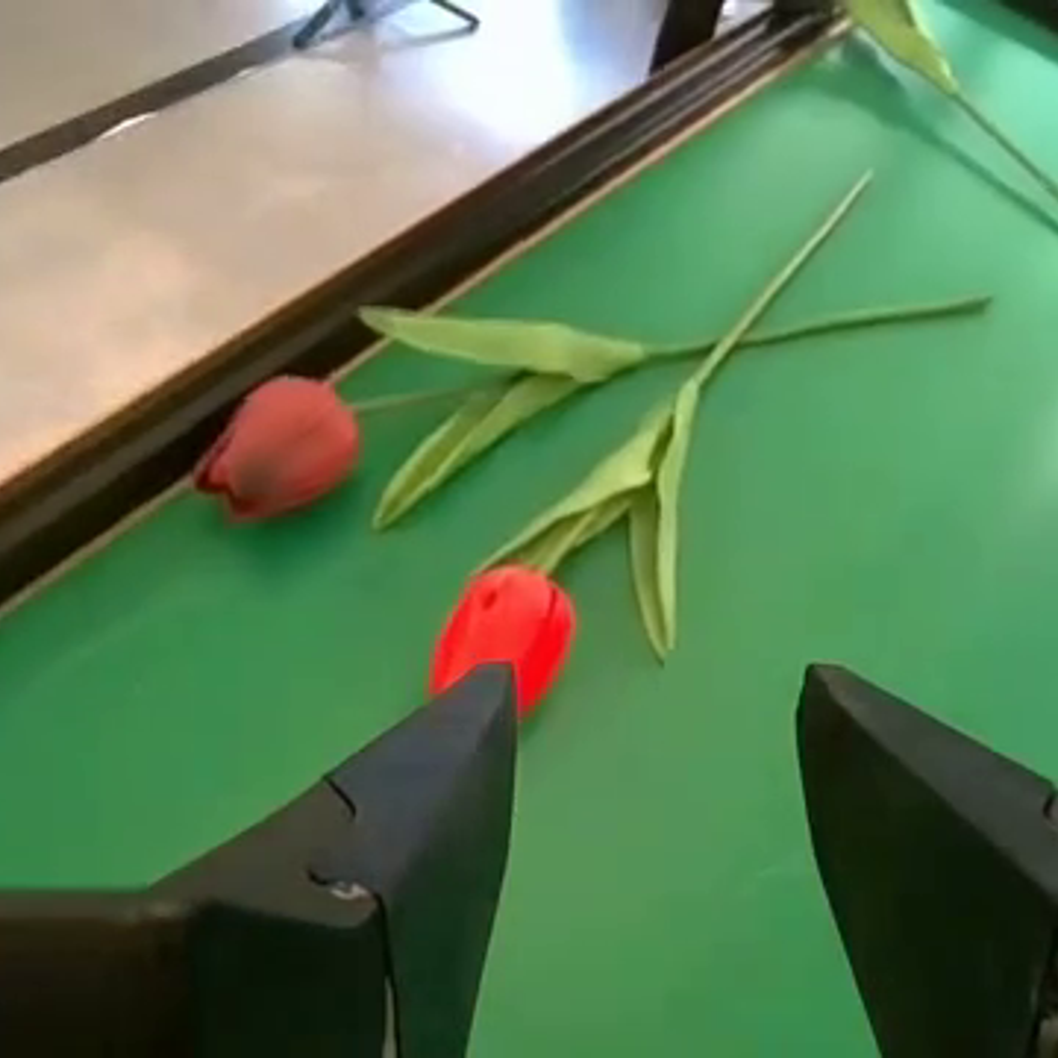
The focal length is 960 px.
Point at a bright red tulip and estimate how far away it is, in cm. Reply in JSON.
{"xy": [506, 636], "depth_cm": 24.3}
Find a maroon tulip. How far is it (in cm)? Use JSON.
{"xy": [280, 445], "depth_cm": 26.1}
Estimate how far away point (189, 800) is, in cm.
23.4
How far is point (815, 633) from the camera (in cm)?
29.4
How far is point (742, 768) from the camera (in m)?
0.27
